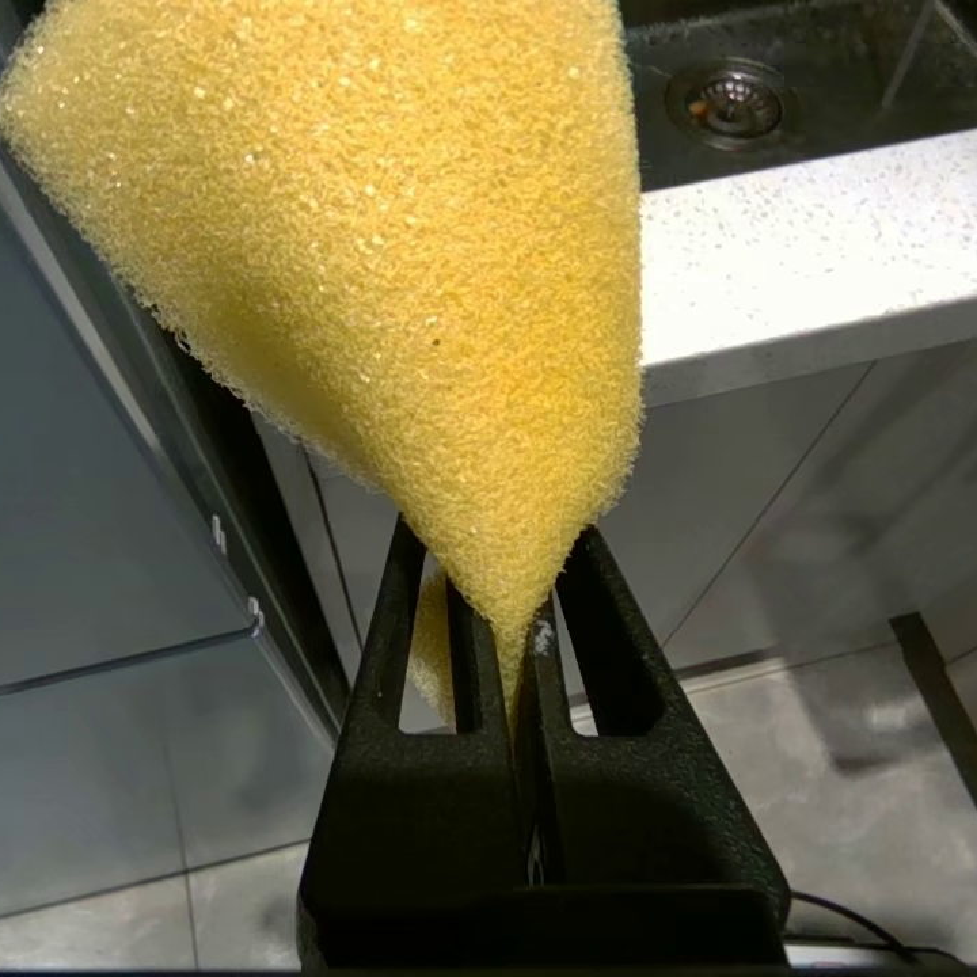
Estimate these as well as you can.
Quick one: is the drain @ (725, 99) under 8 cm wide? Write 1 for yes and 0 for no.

0

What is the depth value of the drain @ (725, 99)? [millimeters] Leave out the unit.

791

